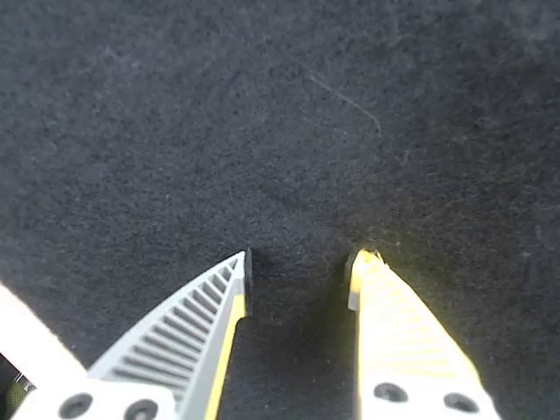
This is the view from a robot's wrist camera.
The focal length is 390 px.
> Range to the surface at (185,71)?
roughly 138 mm
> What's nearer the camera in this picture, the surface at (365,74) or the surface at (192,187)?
the surface at (365,74)
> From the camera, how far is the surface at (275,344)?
roughly 175 mm
